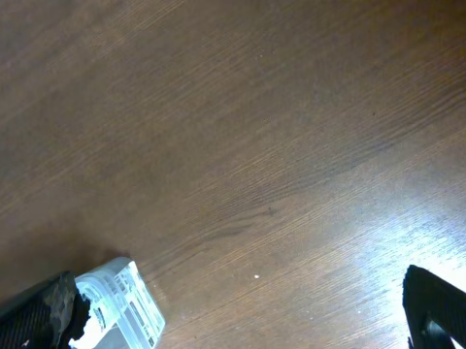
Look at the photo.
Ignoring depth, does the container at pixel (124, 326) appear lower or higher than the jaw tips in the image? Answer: In the image, the container at pixel (124, 326) appears lower than the jaw tips.
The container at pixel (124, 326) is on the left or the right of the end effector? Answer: left
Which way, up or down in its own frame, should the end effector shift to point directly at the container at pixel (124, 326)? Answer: The gripper should go down.
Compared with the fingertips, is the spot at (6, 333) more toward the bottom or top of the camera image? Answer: The spot at (6, 333) is closer to the bottom edge than the fingertips.
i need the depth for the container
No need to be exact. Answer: It's about 0.31 metres away.
